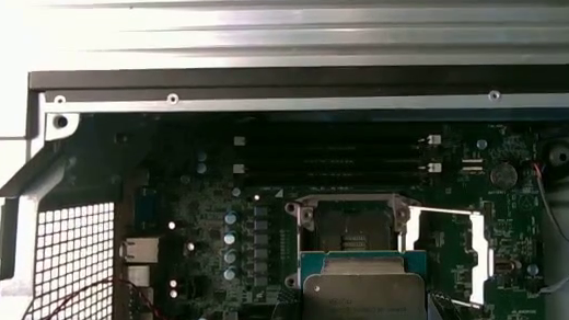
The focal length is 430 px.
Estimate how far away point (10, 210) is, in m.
0.198
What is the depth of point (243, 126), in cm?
33.2
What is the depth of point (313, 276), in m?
0.149
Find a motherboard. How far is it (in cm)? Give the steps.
Position in the image: (236, 197)
Endpoints: (129, 232), (541, 239)
Span in pixels = sqrt((541 - 129)**2 + (239 - 232)**2) = 412 px
Actual span ~ 30.6 cm
Distance = focal length * actual span / span in pixels = 430 * 30.6 / 412 = 31.9 cm
